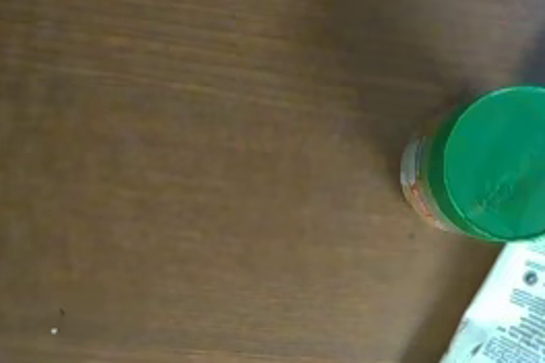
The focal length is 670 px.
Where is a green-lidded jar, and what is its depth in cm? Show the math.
Pixel: (498, 174)
Opposite edges: (470, 106), (536, 236)
Size in pixels = √((536 − 470)² + (236 − 106)²) = 146 px
Real size ≈ 6.1 cm
Depth = focal length × real size ÷ size in pixels = 670 × 6.1 ÷ 146 = 28.0 cm
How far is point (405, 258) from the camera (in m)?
0.37
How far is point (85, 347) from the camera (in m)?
0.38
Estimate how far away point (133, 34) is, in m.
0.36
